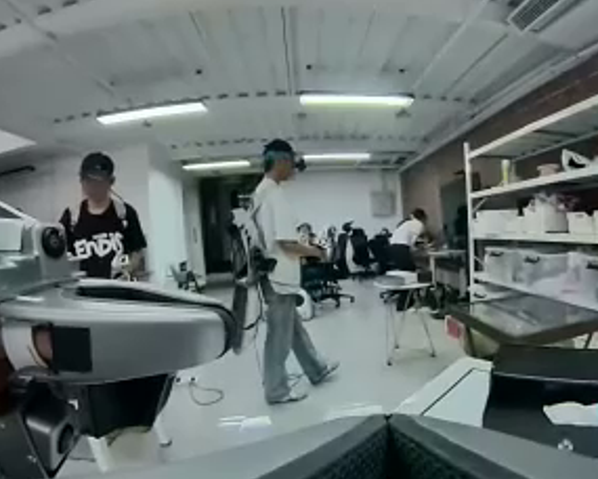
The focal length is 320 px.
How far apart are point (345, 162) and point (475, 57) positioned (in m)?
2.950

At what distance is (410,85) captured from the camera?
11.935 ft

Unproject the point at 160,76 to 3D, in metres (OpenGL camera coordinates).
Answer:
(-1.580, 1.752, -3.339)

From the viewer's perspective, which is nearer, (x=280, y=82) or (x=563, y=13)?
(x=563, y=13)

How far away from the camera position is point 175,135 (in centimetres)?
529.2

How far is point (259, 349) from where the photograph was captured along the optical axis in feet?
10.310

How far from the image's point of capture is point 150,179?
522.8cm

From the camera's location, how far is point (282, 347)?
205.4cm

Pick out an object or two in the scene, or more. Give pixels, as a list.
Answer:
- box (569, 406)

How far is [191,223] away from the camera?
589.4 cm

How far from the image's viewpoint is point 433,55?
113.45 inches

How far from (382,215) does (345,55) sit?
9.722 feet

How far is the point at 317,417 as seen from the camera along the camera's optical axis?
1.839 meters

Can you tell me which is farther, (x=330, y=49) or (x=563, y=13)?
(x=330, y=49)

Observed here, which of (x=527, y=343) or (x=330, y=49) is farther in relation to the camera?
(x=330, y=49)

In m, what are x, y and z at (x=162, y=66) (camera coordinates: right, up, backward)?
(-1.471, 1.753, -3.115)

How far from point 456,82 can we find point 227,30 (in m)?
2.729

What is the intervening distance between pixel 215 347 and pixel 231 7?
262.0 cm
